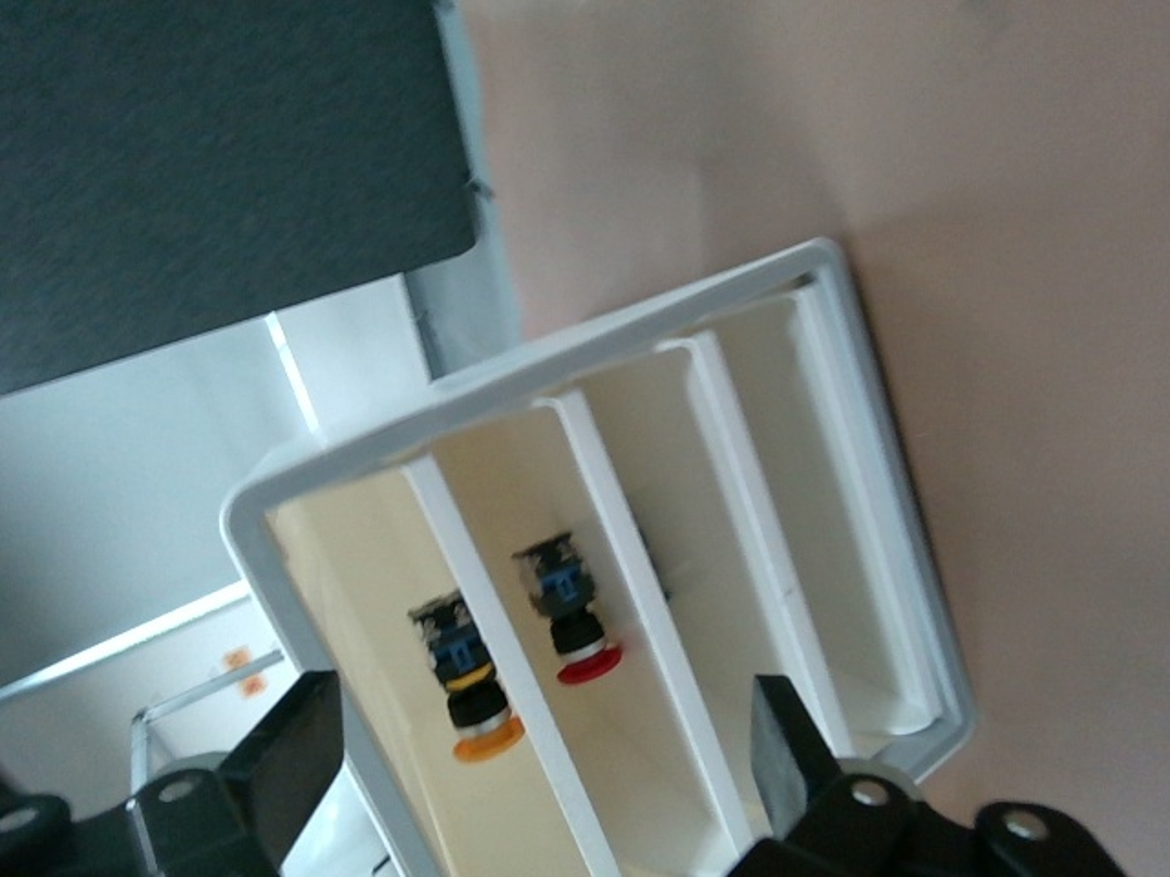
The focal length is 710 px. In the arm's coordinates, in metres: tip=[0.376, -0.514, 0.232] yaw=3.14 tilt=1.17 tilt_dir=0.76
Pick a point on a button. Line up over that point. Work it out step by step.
Button: pixel (468, 678)
Going straight down, the gripper lands at: (1136, 371)
Offset right in the picture ≈ -0.101 m
Offset up in the picture ≈ -0.150 m
Picture right, in the arm's axes = (cos(yaw), sin(yaw)) = (cos(3.14), sin(3.14)) = (-1.000, 0.002)
Picture up, in the arm's axes = (-sin(yaw), cos(yaw)) = (-0.002, -1.000)
Move = offset right × picture right + offset up × picture up = -0.101 × (-1.000, 0.002) + (-0.150) × (-0.002, -1.000) = (0.101, 0.150) m
New position = tip + move = (0.376, -0.514) + (0.101, 0.150) = (0.477, -0.364) m
Distance to move = √(0.101² + 0.150²) = 0.181 m
Already lined up (within 0.02 m)? 0.181 ≥ 0.02, so no
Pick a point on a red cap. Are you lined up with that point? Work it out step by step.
Red cap: pixel (565, 611)
Going straight down, the gripper lands at: (1136, 371)
Offset right in the picture ≈ -0.121 m
Offset up in the picture ≈ -0.171 m
Picture right, in the arm's axes = (cos(yaw), sin(yaw)) = (cos(3.14), sin(3.14)) = (-1.000, 0.002)
Picture up, in the arm's axes = (-sin(yaw), cos(yaw)) = (-0.002, -1.000)
Move = offset right × picture right + offset up × picture up = -0.121 × (-1.000, 0.002) + (-0.171) × (-0.002, -1.000) = (0.121, 0.171) m
New position = tip + move = (0.376, -0.514) + (0.121, 0.171) = (0.497, -0.343) m
Distance to move = √(0.121² + 0.171²) = 0.209 m
Lined up (within 0.02 m)? 0.209 ≥ 0.02, so no
